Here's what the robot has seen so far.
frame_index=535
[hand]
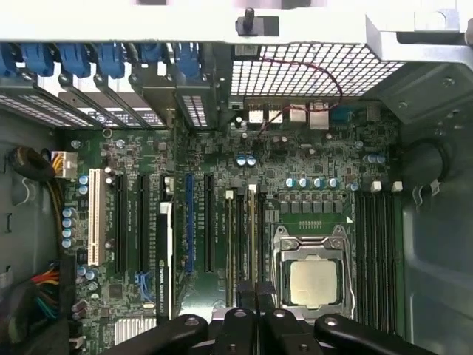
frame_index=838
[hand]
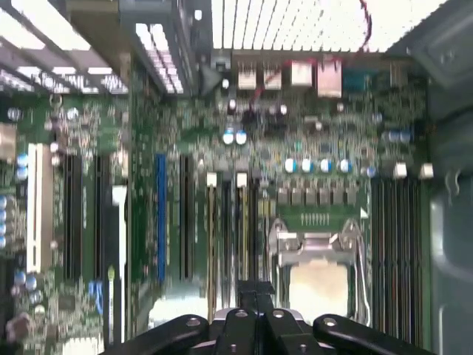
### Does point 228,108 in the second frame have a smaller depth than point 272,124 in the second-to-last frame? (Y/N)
Y

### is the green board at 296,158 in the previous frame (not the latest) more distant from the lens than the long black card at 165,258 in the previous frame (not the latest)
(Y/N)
Y

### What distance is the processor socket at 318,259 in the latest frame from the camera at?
8.4 inches

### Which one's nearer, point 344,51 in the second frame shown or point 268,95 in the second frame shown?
Point 344,51 in the second frame shown

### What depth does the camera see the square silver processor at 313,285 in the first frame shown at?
10.6 inches

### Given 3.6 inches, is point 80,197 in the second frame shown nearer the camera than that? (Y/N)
N

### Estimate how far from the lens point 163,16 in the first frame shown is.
5.1 inches

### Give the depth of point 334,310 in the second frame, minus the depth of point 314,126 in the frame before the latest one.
-1.6 inches

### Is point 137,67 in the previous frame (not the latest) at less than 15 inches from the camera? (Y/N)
Y

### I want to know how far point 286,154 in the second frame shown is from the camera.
8.7 inches

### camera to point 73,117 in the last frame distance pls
8.4 inches

